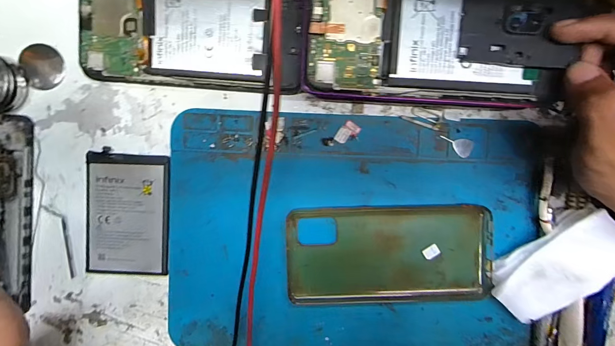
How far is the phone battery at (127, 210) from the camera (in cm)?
22.8
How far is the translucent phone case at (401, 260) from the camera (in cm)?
23.1
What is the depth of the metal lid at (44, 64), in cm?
22.3
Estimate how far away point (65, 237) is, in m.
0.226
